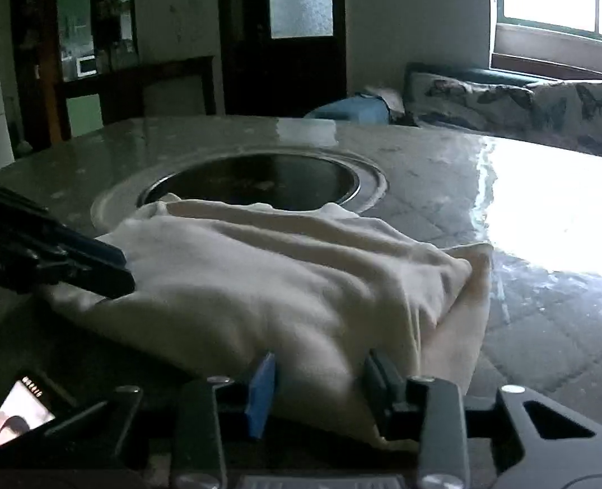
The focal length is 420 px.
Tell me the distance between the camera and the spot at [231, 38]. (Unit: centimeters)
231.7
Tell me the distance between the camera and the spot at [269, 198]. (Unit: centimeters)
41.2
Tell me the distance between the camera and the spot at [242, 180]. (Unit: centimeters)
46.9
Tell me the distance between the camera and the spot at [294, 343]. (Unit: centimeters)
14.0
